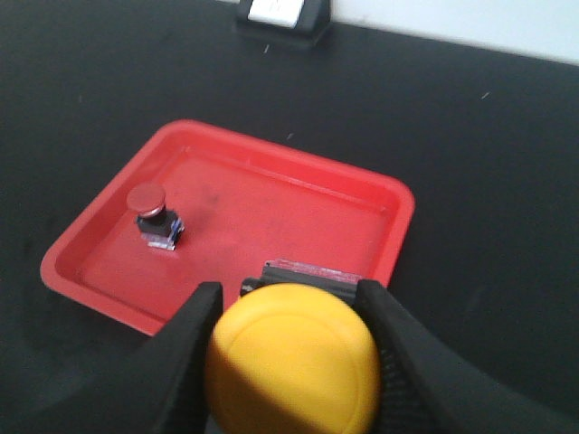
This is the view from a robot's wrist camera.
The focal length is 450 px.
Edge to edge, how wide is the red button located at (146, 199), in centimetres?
3.7cm
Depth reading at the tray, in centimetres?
53.5cm
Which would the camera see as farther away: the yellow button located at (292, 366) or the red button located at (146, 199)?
the red button
